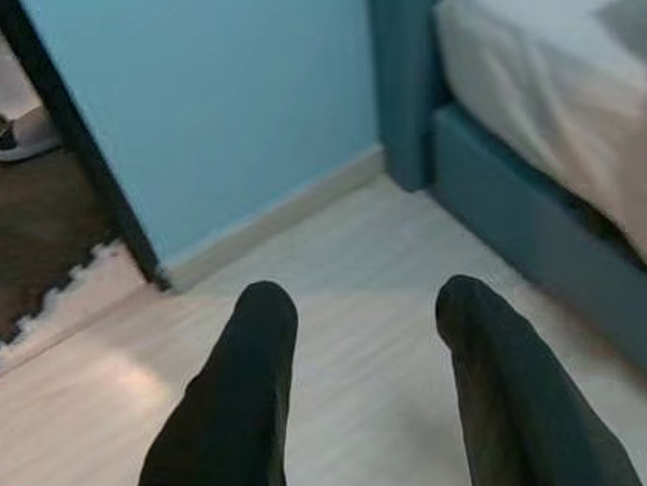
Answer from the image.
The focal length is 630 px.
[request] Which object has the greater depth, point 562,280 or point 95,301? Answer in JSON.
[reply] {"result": "point 95,301"}
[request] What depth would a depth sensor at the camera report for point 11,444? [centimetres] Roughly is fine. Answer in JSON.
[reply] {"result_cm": 89}
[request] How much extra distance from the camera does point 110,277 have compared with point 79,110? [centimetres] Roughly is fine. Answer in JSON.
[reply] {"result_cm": 33}
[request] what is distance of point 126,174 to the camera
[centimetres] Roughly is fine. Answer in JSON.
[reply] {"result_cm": 80}
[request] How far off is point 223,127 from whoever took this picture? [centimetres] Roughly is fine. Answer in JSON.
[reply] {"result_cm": 83}
